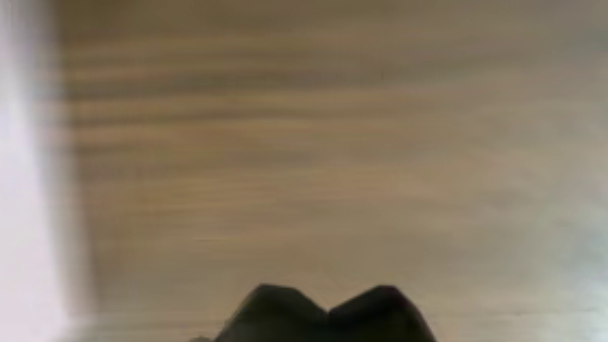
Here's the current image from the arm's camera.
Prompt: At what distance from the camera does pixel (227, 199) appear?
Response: 244 millimetres

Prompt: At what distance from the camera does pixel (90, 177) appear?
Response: 249 millimetres

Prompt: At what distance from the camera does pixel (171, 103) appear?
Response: 237 millimetres

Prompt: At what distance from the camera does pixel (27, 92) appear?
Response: 223 millimetres

